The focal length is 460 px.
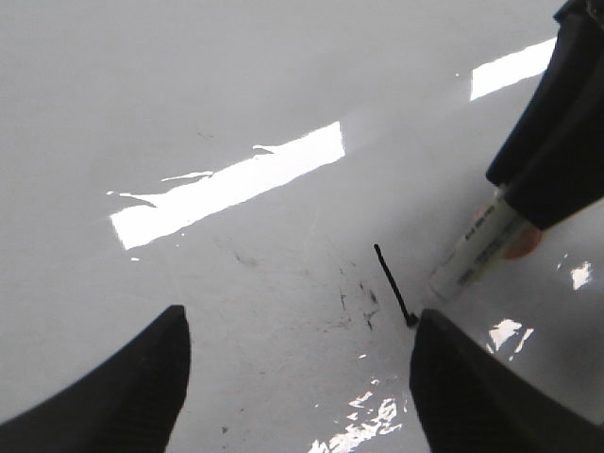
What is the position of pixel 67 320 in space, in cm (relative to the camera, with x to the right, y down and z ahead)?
(-9.7, 4.7, 19.4)

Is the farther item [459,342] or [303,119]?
[303,119]

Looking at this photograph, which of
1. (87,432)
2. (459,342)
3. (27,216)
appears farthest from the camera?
(27,216)

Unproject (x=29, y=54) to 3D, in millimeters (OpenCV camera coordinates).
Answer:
(-140, -79, 242)

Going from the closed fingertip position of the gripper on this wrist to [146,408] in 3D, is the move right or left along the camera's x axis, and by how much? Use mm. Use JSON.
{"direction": "left", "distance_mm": 28}

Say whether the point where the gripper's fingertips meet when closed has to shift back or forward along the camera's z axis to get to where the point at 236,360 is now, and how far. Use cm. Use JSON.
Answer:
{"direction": "forward", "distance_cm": 8.5}

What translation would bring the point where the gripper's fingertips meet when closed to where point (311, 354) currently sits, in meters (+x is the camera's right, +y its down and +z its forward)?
(0.005, 0.033, 0.093)

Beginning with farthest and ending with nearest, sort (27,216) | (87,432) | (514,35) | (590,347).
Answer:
(514,35) → (590,347) → (27,216) → (87,432)

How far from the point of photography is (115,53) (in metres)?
0.25

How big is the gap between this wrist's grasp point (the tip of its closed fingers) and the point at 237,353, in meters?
0.10

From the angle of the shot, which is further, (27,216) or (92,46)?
(92,46)

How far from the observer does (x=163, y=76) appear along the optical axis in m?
0.25

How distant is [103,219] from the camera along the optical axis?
0.21 meters

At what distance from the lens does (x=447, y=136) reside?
0.28 m

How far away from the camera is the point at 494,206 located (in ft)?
0.63

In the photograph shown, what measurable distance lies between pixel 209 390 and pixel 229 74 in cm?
16.8

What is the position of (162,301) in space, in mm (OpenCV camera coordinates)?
(-61, 41, 205)

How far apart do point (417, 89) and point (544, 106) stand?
11.6 centimetres

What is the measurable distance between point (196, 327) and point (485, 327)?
0.14 m

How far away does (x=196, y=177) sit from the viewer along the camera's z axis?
0.766ft

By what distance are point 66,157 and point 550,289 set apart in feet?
0.84

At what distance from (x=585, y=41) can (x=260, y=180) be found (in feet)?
0.49

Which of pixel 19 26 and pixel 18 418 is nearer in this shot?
pixel 18 418

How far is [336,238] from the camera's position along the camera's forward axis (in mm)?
236

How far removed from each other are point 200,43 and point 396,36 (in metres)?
0.13

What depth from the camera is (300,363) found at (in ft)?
0.68

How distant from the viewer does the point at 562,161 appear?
0.556 ft
